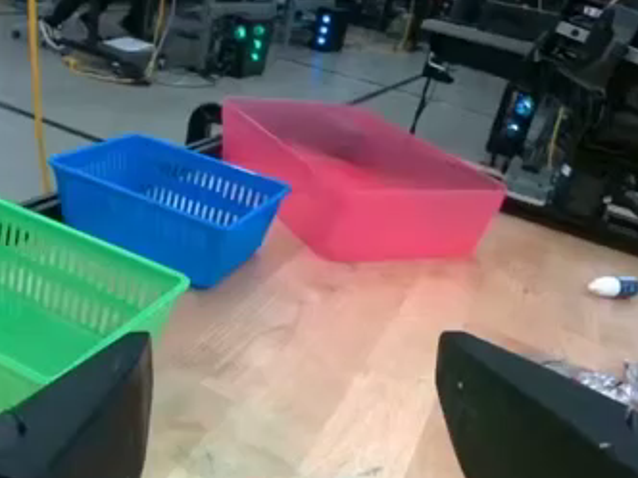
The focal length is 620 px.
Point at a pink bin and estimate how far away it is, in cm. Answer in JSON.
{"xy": [391, 200], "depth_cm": 47.9}
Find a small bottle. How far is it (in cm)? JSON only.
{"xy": [612, 286], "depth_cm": 52.9}
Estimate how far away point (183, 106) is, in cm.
389.6
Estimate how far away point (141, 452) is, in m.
0.10
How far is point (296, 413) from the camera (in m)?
0.33
